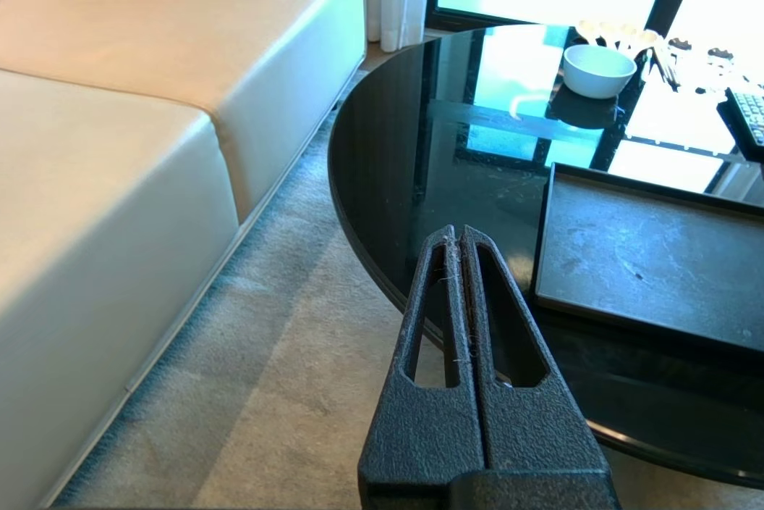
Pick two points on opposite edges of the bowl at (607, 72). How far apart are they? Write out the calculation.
Real size ≈ 12.5 cm
Edge pixels: (564, 72), (634, 72)
Size in pixels = 634 - 564 = 70 px
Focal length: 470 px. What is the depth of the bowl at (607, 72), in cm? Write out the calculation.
Depth = focal length * real size / size in pixels = 470 * 12.5 / 70 = 83.9 cm
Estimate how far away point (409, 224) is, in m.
0.56
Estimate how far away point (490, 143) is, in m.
0.69
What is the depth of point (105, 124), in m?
0.70
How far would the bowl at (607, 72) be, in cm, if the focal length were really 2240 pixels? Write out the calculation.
Depth = focal length * real size / size in pixels = 2240 * 12.5 / 70 = 400.0 cm
